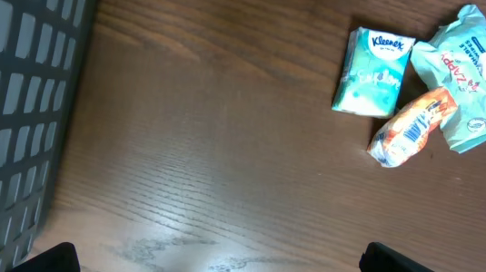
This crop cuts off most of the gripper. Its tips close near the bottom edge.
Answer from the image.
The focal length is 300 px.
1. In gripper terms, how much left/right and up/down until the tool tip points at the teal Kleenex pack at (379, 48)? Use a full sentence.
The alignment correction needed for the teal Kleenex pack at (379, 48) in the end effector's frame is 14.3 cm to the right and 4.5 cm up.
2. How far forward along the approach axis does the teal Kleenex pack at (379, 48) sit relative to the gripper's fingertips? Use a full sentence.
In the pointing direction, the distance still to close between the jaws and the teal Kleenex pack at (379, 48) is 20.2 cm.
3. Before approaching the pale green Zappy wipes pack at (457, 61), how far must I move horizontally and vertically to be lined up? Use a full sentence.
In the plane perpendicular to the gripper's axis, the tool must move to align with the pale green Zappy wipes pack at (457, 61) by 20.9 cm to the right and 3.5 cm up.
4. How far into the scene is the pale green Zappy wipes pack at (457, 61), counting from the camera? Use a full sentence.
The pale green Zappy wipes pack at (457, 61) sits 25.3 cm from the camera.
